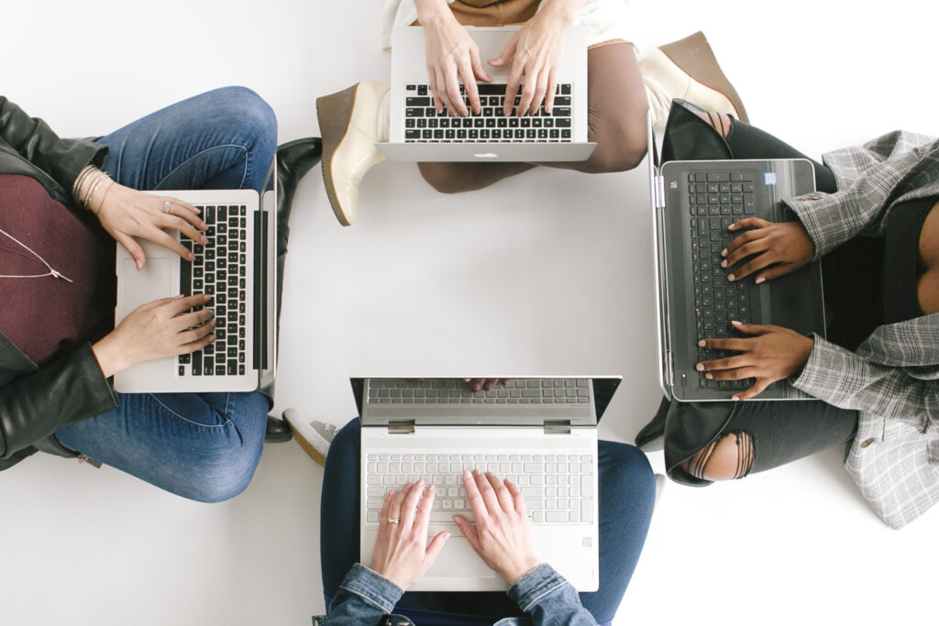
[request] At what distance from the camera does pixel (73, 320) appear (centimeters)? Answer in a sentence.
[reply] In this image, the depth of pixel (73, 320) is roughly 116.1 cm.
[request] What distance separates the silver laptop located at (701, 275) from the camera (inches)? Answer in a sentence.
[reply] The camera sees the silver laptop located at (701, 275) at a depth of 46.8 in.
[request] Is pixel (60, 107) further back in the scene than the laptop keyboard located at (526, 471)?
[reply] Yes.
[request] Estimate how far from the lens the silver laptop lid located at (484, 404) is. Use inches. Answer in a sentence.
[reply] The silver laptop lid located at (484, 404) sits 44.3 in from the camera.
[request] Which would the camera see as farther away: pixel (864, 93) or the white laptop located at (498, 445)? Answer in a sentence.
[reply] Between pixel (864, 93) and the white laptop located at (498, 445), the more distant from the lens is pixel (864, 93).
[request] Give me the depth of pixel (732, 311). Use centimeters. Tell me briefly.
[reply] Pixel (732, 311) sits 118.4 cm from the camera.
